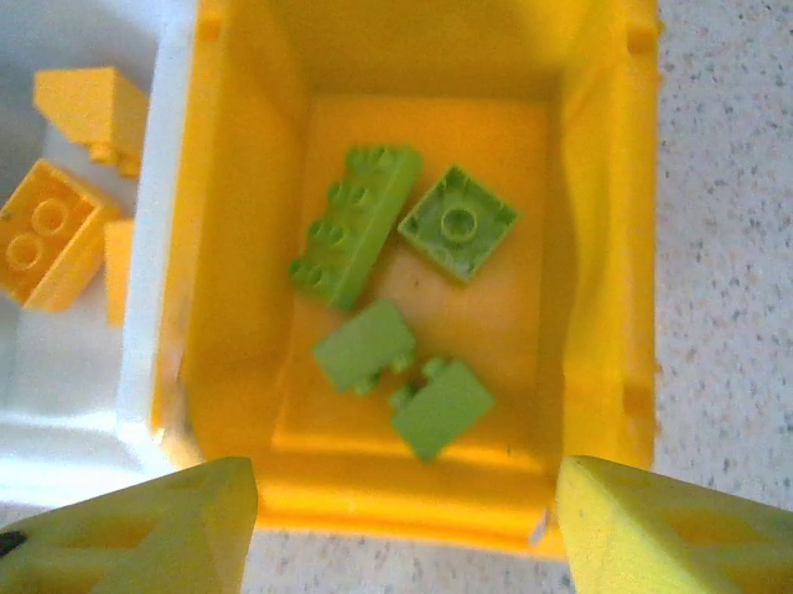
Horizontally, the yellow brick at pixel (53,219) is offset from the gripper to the left.
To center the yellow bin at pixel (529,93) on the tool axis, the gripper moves 5.0 centimeters to the right and 6.2 centimeters up.
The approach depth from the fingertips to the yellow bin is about 13.9 centimeters.
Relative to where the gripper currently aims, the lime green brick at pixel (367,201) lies 1.3 centimeters to the left and 2.9 centimeters up.
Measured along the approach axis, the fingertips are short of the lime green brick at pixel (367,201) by 9.8 centimeters.
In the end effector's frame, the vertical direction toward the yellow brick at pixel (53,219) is up.
